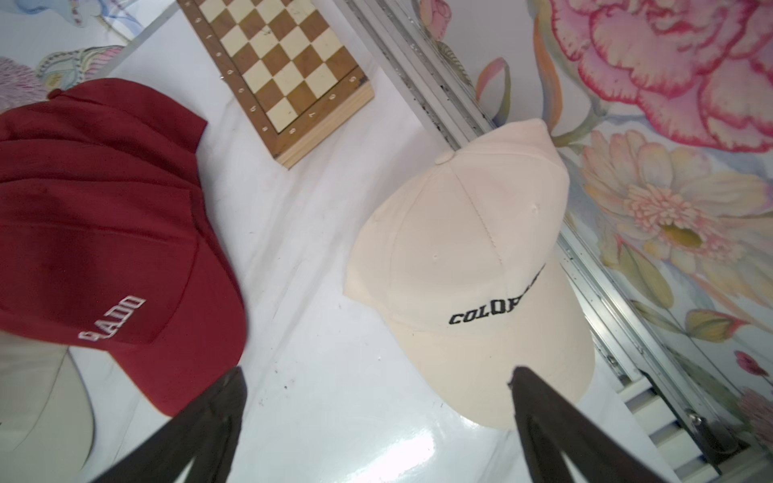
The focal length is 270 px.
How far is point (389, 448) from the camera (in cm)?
26.1
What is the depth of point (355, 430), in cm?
26.8
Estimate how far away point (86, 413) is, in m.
0.318
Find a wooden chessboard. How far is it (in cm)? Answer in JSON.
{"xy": [299, 84], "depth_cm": 27.4}
